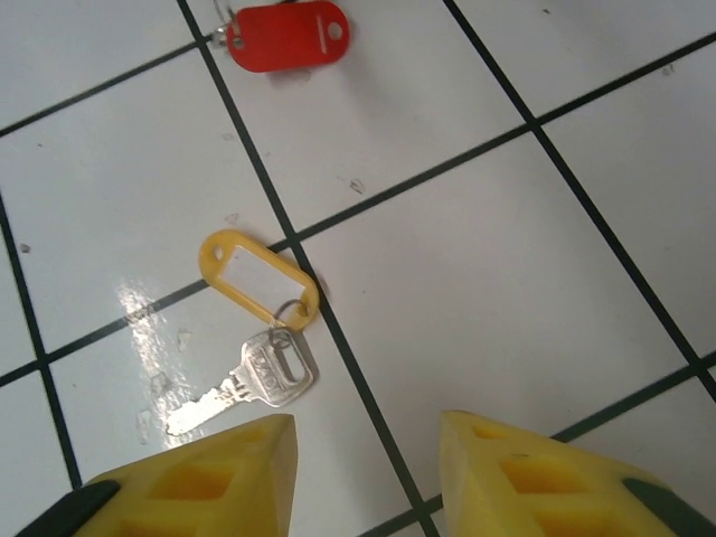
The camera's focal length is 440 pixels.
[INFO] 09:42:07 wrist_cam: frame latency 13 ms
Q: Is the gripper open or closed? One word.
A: Open
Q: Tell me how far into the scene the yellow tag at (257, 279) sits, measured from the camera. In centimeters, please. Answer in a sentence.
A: The distance from the camera to the yellow tag at (257, 279) comes out to 15.8 centimetres.
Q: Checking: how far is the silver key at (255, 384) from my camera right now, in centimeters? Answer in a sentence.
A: From where the picture was taken, the silver key at (255, 384) is about 15.0 centimetres away.
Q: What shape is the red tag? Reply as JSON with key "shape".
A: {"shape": "rounded rectangle"}
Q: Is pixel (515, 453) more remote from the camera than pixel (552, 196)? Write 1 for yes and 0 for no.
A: 0
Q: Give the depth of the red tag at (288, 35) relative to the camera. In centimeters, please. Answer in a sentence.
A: In this image, the depth of the red tag at (288, 35) is roughly 17.3 centimetres.
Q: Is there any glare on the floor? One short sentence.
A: Yes, light reflects off the shiny tiles near the key.
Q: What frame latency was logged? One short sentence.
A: The logged frame latency was 13 ms.
